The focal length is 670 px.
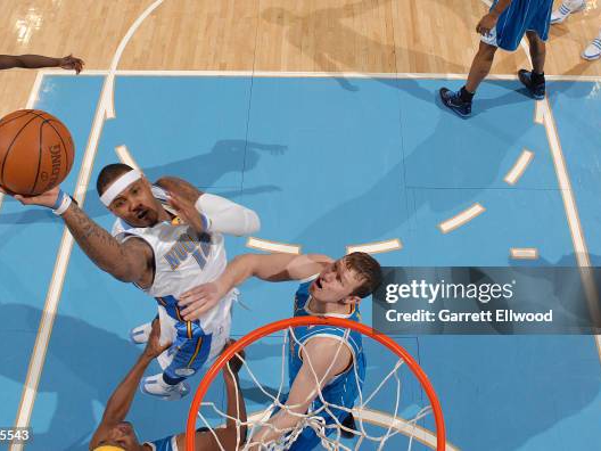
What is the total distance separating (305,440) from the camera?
13.4 ft

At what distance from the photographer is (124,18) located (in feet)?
24.8

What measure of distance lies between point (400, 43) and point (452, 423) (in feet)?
13.9

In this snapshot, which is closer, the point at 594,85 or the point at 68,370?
the point at 68,370

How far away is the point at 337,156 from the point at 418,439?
2730mm

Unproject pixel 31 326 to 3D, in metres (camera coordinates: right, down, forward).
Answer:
(-2.10, 0.78, 5.24)

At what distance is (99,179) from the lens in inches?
150

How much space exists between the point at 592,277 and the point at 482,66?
7.10 feet

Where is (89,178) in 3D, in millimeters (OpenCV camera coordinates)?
(-1911, -428, 6085)

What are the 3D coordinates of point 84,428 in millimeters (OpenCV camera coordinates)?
(-1523, 1435, 4748)

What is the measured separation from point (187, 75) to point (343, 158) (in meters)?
1.97

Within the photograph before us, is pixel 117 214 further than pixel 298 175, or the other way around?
pixel 298 175

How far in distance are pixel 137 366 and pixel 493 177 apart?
3589 millimetres

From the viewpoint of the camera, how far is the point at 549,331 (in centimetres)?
517

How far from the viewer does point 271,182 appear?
6.05 metres

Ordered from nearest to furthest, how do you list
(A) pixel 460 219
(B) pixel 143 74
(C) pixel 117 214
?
(C) pixel 117 214, (A) pixel 460 219, (B) pixel 143 74

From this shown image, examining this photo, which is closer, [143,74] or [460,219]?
[460,219]

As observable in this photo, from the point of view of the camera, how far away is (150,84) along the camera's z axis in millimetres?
6869

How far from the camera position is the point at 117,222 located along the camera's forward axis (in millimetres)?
3980

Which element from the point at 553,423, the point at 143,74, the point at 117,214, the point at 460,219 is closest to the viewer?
the point at 117,214

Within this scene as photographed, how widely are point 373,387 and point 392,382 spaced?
15 centimetres

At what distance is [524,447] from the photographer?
15.2ft

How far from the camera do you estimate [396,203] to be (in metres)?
5.90
